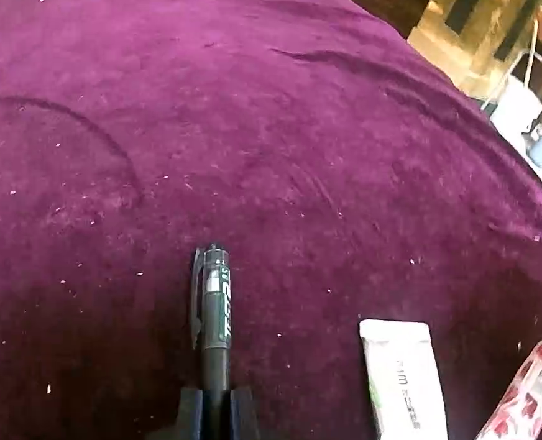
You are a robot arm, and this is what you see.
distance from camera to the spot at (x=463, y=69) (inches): 67.3
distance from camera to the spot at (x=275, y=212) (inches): 6.9
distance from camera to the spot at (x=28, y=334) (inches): 4.4
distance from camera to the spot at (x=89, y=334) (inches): 4.7
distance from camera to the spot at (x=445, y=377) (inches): 5.8
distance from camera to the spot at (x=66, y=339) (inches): 4.5
